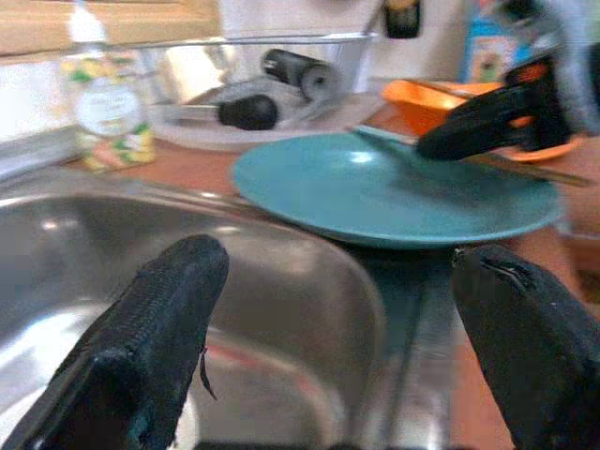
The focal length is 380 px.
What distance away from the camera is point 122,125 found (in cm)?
39.6

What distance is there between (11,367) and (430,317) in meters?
0.371

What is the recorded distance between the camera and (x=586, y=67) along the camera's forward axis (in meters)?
0.218

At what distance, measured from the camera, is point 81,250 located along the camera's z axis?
1.215ft

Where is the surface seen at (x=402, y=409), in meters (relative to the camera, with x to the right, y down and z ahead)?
(0.040, 0.074, 0.155)

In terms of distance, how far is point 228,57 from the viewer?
20.47 inches

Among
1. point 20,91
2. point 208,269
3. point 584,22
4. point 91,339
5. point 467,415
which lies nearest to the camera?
point 91,339

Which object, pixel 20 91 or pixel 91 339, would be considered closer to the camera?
pixel 91 339

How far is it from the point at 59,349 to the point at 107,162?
193 millimetres

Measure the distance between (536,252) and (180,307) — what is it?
260 mm

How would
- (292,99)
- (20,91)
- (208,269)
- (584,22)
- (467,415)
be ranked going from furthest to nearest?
(292,99) > (20,91) > (584,22) > (467,415) > (208,269)

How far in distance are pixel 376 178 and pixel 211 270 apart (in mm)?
281

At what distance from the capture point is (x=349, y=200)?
1.033 ft

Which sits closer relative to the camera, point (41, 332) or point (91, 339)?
point (91, 339)

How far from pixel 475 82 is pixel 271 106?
0.387 metres

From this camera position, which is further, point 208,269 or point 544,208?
point 544,208

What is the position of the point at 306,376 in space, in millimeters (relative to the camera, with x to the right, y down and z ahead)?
(1, 115, 297)

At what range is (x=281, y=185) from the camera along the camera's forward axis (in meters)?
0.319

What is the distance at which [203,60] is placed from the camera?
512mm

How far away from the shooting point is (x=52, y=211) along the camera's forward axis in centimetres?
35.1

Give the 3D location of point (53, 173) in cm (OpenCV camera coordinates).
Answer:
(-25.8, -5.7, 38.7)

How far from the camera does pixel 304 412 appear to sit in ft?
0.923

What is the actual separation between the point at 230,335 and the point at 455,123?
269 millimetres
